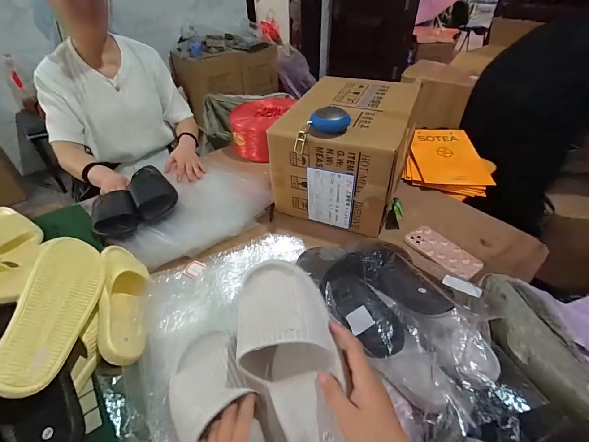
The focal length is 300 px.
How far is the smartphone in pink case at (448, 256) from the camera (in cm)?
69.9
